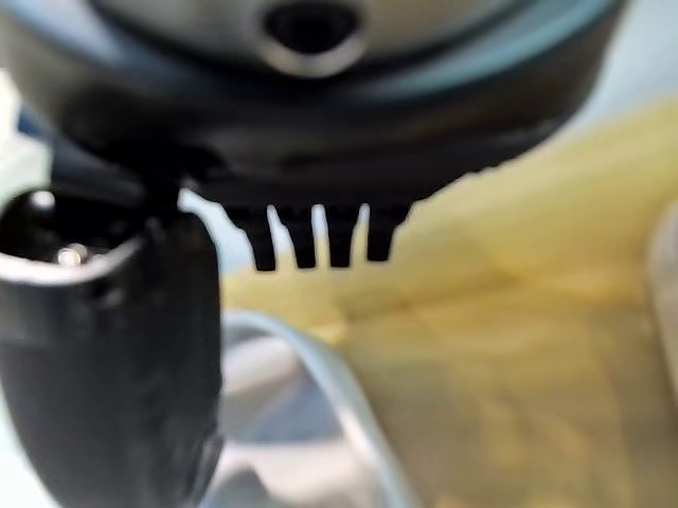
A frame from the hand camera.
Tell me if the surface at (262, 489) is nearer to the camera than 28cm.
yes
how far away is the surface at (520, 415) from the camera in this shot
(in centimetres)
around 15.0cm
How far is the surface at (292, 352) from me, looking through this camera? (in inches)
around 7.8in
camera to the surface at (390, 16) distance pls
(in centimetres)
around 4.2cm
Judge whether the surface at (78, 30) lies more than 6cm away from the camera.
no
